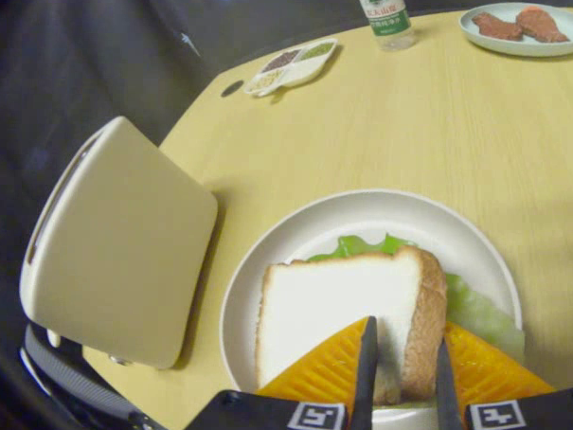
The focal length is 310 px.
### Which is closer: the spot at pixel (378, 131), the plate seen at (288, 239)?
The plate seen at (288, 239).

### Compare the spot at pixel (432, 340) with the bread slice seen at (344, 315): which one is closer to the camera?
The spot at pixel (432, 340).

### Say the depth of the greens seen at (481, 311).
13.8cm.

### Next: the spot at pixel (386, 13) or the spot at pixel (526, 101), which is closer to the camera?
The spot at pixel (526, 101).

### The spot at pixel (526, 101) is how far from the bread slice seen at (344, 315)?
28.7cm.

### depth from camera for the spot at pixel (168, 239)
28.7cm.

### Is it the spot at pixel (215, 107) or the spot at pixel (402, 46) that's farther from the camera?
The spot at pixel (215, 107).

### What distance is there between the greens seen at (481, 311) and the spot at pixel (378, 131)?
23.3cm.

